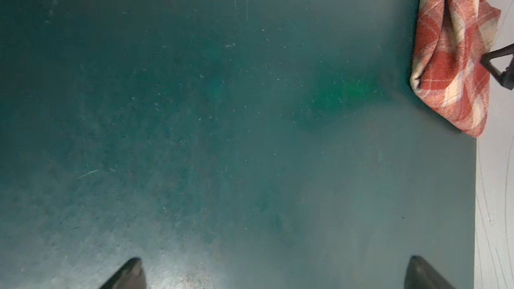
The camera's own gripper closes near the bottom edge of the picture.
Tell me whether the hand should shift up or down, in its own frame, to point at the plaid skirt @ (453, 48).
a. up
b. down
b

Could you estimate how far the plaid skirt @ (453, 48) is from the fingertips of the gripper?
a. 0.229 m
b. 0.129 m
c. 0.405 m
c

